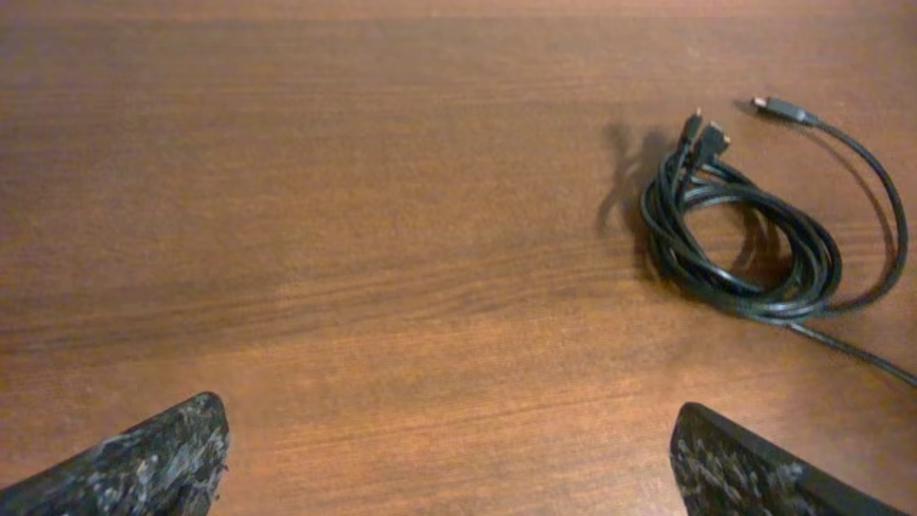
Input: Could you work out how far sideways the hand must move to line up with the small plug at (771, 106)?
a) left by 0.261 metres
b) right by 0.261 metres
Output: b)
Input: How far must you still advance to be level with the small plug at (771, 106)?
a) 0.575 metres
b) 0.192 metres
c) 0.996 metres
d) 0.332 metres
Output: d)
